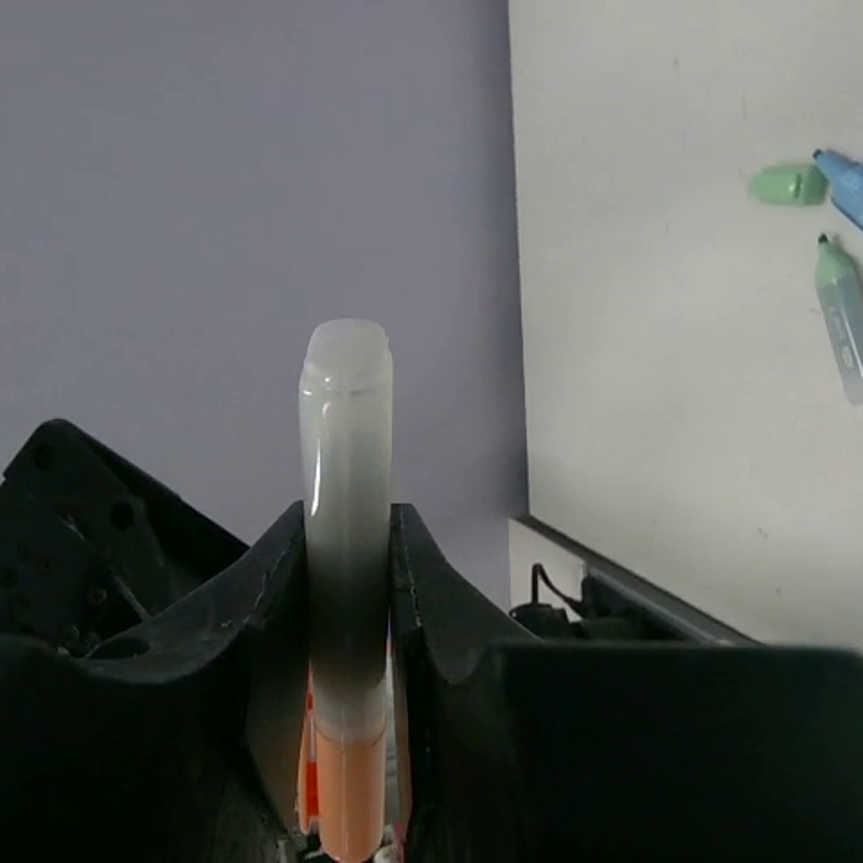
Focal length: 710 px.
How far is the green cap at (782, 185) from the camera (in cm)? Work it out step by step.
Real span ~ 4.8 cm
Opposite edges: (750, 185), (826, 185)
Apparent span = 826 - 750 = 76 px
Depth = focal length * real span / apparent span = 710 * 4.8 / 76 = 44.8 cm
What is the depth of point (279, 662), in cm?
7.8
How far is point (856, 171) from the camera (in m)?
0.39
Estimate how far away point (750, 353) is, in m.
0.49
